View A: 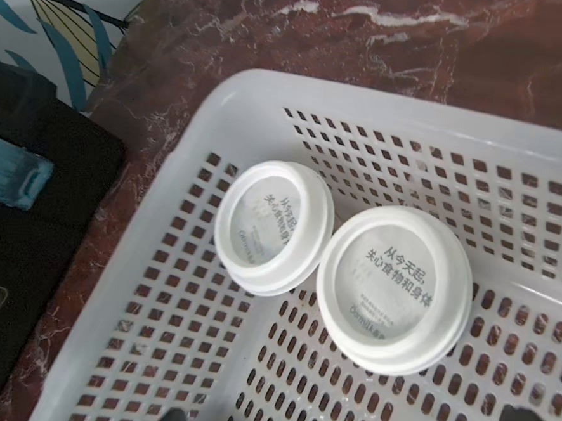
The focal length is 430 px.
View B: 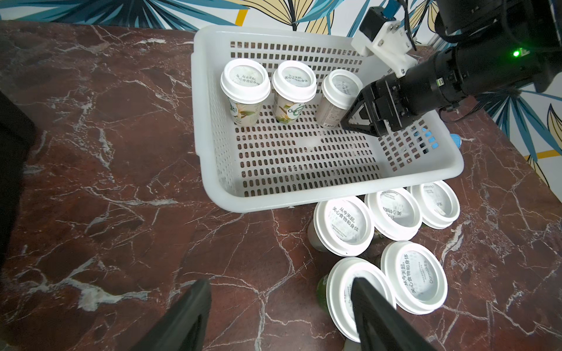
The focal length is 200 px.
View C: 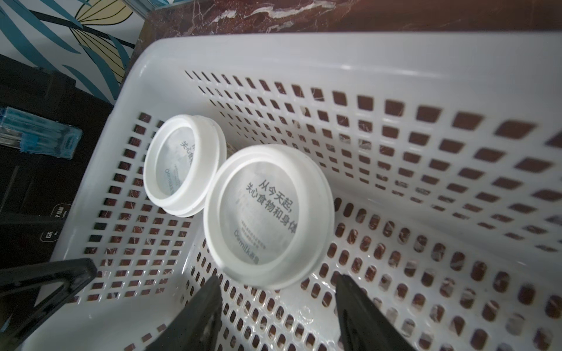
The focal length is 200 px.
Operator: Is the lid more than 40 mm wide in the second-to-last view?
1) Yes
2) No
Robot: 1)
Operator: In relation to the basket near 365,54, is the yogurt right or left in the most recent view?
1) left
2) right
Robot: 1)
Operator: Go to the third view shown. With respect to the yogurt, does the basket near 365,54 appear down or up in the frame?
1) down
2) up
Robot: 2)
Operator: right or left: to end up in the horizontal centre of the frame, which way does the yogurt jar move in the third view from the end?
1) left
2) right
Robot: 1)
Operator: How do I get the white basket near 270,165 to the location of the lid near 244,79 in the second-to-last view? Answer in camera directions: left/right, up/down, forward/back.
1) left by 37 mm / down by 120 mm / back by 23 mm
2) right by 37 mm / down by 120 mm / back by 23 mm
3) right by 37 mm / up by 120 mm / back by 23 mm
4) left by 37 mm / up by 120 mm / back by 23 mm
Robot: 4)
